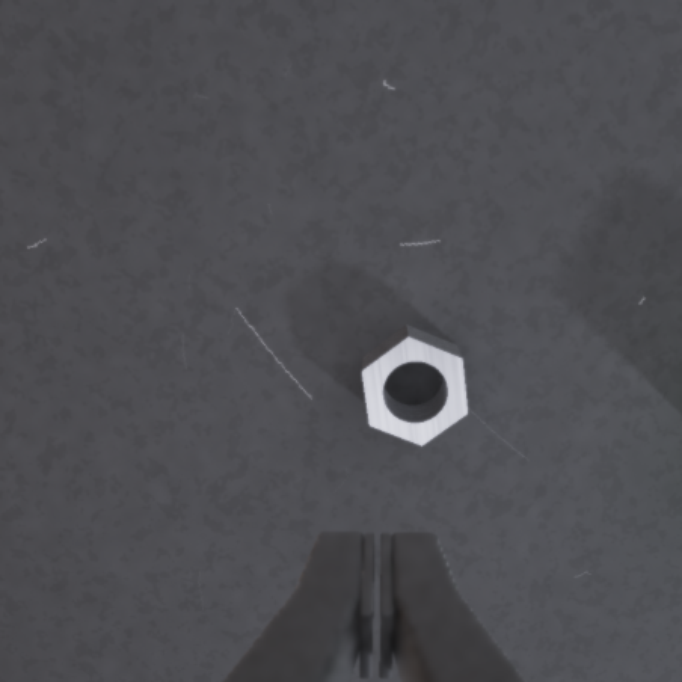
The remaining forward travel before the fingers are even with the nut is 11.6 cm.
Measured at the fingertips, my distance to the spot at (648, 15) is 18.3 cm.
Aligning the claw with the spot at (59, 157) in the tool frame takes 10.0 cm to the left and 6.6 cm up.
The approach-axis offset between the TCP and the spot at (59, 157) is 12.4 cm.
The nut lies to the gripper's right.
